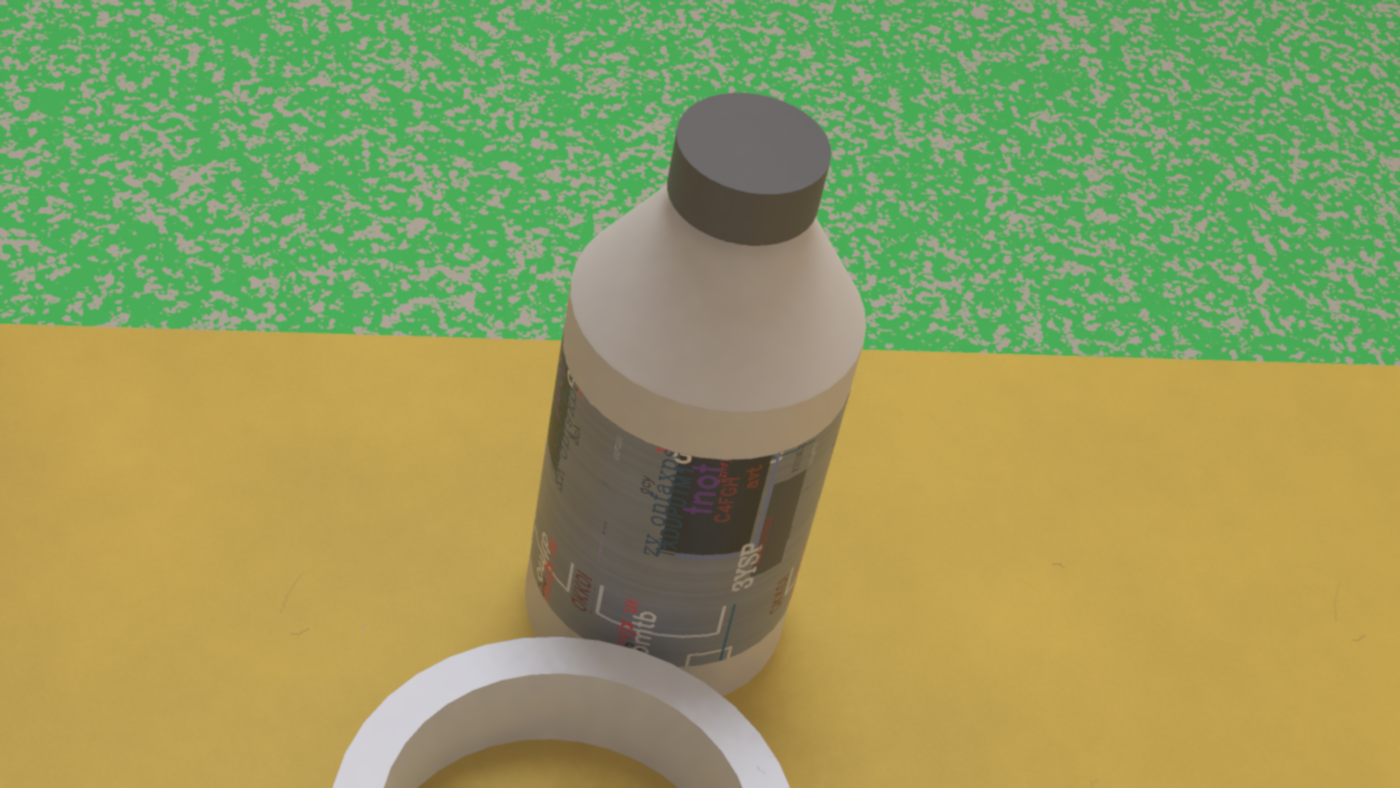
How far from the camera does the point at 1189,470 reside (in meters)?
0.582

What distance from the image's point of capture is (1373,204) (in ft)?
6.719

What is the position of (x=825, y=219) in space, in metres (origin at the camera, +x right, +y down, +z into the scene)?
(0.108, -0.150, 1.916)

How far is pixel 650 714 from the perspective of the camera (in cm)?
47.9

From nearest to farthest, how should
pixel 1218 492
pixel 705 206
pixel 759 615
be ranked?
1. pixel 705 206
2. pixel 759 615
3. pixel 1218 492

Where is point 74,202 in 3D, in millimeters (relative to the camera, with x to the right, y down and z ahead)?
(-501, -153, 1790)

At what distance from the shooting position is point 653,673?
1.571 feet

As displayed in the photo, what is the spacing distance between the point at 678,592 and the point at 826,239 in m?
0.083

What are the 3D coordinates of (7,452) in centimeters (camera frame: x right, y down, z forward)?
(-16.3, 1.4, 52.6)

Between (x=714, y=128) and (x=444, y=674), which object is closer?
(x=714, y=128)

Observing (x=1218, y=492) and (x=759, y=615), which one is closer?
(x=759, y=615)

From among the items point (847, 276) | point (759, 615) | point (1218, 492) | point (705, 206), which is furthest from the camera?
point (1218, 492)

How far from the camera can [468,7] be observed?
2048 millimetres

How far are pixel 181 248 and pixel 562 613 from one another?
134.2cm

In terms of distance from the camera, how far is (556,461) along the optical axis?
0.474 m

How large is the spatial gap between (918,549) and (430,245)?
1308 mm

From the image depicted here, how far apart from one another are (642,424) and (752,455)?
0.023m

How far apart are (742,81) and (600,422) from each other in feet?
5.285

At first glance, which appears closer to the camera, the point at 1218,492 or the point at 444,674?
the point at 444,674

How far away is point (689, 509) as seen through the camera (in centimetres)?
45.5

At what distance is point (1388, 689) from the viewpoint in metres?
0.539

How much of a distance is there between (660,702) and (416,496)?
0.094 m

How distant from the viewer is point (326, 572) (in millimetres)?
515
